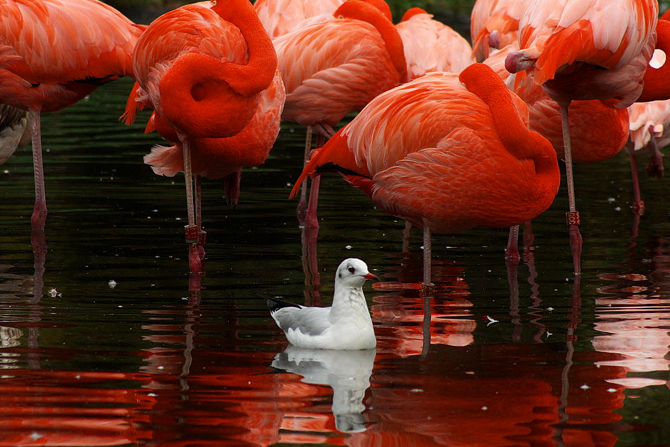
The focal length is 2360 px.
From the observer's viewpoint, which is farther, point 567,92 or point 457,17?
point 457,17

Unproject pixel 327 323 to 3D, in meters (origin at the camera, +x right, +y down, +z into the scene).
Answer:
(-0.03, 0.35, 8.28)

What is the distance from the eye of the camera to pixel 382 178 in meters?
9.78

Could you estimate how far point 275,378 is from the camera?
757 centimetres

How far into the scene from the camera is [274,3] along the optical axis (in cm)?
1596

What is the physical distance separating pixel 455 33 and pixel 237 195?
8.99 ft

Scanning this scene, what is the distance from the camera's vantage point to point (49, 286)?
1006 cm

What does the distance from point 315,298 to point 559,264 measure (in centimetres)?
166

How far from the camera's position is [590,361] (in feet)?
25.9

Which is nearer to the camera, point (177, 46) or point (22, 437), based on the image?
point (22, 437)

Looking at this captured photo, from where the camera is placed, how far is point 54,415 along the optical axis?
22.1 ft

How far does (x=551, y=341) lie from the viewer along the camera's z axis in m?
8.41

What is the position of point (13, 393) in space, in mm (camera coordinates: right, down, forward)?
(-977, 516, 7154)

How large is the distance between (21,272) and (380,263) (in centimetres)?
174

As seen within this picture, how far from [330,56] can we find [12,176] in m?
3.50

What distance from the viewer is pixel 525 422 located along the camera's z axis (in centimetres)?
670

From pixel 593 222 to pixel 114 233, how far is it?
2.72 meters

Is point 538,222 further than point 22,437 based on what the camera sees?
Yes

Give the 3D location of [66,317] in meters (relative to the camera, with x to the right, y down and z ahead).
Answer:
(-1.02, 0.36, 8.98)

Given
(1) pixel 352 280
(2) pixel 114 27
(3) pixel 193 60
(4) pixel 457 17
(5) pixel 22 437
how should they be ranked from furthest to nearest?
(4) pixel 457 17 → (2) pixel 114 27 → (3) pixel 193 60 → (1) pixel 352 280 → (5) pixel 22 437

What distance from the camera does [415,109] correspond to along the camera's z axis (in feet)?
31.5

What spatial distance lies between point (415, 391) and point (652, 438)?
1.01 m

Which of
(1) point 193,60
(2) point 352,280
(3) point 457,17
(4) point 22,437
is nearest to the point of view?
(4) point 22,437
